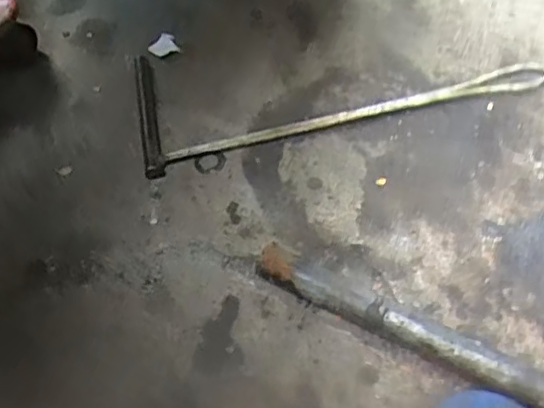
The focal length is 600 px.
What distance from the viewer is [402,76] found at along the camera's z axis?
1010mm

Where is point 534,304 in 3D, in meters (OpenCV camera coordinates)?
(0.345, 0.132, 0.778)

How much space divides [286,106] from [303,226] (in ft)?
0.75

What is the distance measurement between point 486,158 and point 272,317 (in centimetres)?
40.4

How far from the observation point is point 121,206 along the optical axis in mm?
911

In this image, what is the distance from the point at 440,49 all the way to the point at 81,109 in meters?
0.62

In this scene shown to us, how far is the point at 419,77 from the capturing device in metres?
1.01

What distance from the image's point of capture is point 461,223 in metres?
0.84

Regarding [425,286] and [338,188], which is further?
[338,188]

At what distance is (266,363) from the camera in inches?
30.20

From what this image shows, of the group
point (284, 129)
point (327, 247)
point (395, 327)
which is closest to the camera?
point (395, 327)

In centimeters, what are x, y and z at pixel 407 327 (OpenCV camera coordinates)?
(16.6, 15.1, 72.7)

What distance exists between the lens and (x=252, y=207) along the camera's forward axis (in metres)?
0.90

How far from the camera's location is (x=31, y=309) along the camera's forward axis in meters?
0.83

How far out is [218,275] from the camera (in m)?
0.84

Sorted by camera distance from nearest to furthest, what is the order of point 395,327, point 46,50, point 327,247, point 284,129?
point 395,327, point 327,247, point 284,129, point 46,50

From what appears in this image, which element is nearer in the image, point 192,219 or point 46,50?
point 192,219

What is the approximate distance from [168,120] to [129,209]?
0.18 meters

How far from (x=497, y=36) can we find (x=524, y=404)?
24.95 inches

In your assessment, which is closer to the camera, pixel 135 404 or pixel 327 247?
pixel 135 404

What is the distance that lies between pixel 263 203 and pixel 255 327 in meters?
0.20

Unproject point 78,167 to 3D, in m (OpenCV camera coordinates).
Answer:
(-0.304, -0.057, 0.951)

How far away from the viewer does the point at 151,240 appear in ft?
2.87
